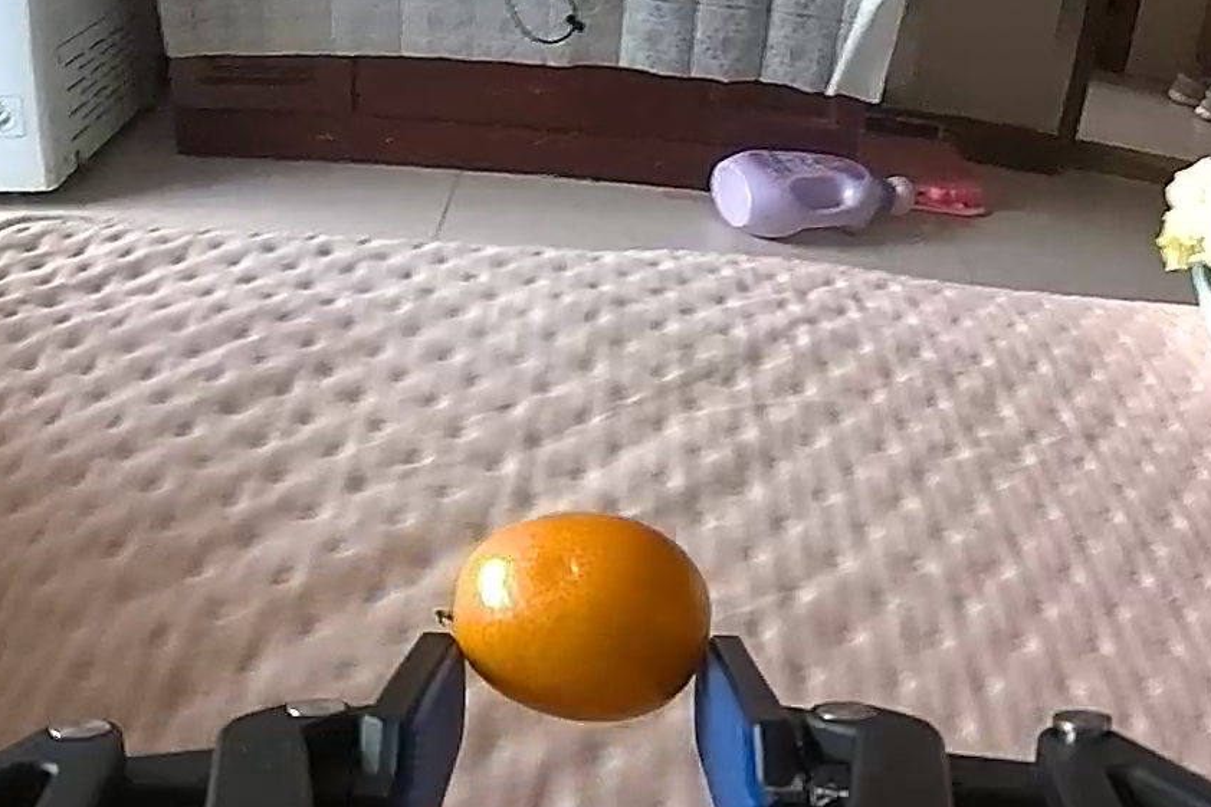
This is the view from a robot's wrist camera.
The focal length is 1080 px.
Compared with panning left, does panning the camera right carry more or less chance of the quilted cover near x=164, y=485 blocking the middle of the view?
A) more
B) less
B
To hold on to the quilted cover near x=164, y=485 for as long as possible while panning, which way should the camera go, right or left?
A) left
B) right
A
